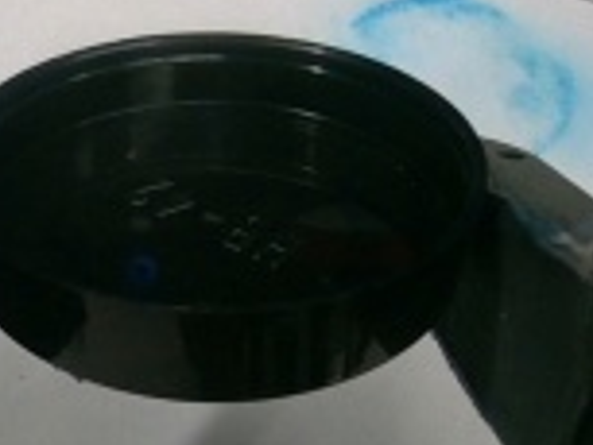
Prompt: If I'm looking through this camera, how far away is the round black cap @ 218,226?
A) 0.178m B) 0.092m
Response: B

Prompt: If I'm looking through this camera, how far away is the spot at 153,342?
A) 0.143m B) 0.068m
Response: B

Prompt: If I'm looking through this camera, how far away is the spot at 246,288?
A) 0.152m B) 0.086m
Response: B

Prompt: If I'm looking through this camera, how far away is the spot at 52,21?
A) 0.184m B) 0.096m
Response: A

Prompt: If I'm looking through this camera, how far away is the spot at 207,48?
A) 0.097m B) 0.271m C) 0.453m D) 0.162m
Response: A

